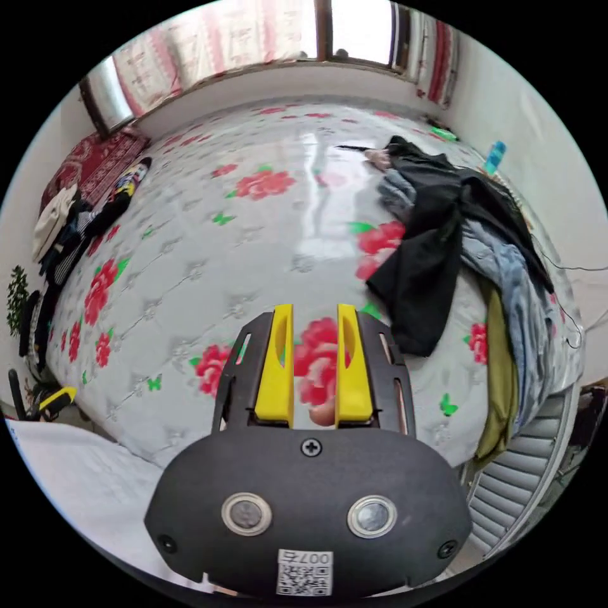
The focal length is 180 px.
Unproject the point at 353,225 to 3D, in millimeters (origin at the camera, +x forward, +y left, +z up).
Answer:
(320, -95, 166)

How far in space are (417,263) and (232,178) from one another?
1.678 feet

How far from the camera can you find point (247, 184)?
0.38 metres

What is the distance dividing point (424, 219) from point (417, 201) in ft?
0.13

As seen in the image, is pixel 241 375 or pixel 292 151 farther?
pixel 292 151

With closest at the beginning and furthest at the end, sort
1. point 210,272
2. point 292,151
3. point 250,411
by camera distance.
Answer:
point 250,411
point 210,272
point 292,151

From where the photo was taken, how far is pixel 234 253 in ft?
1.00

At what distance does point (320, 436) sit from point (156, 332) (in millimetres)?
340

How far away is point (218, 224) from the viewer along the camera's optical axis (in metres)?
0.33

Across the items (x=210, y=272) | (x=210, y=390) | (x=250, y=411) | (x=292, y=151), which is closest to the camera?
(x=250, y=411)

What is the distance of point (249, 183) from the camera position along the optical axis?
0.38 meters

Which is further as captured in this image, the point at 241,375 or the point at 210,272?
the point at 210,272

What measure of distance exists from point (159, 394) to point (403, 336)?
1.271 ft

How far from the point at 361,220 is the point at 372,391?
349 millimetres

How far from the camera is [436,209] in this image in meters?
0.24

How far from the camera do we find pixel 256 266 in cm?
29.2

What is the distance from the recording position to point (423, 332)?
8.79 inches

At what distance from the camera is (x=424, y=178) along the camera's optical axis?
303 mm

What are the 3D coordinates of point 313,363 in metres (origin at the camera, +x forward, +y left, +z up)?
(0.238, -0.011, -0.073)

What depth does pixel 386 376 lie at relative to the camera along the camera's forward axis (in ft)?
0.23

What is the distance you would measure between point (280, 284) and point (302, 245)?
3.38 inches

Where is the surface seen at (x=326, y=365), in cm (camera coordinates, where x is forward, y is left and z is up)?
(23.7, -2.9, -7.4)
